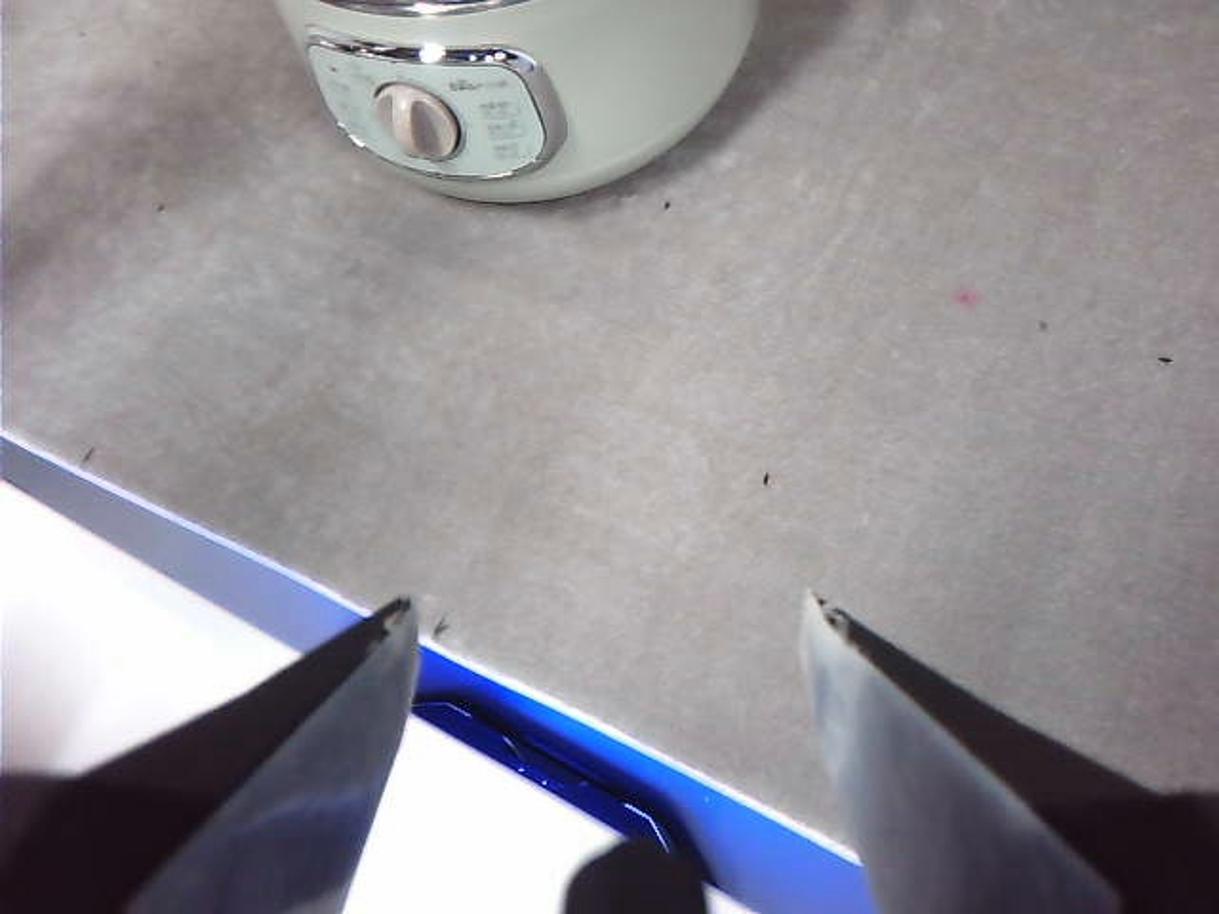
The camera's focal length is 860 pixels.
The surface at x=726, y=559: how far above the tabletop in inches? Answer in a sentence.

It's 0.0 in up.

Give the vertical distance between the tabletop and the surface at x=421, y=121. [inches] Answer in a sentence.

Its height is 3.4 in.

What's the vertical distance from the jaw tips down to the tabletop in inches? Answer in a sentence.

I'd estimate 9.6 in.

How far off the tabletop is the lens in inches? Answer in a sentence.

It's 14.5 in up.

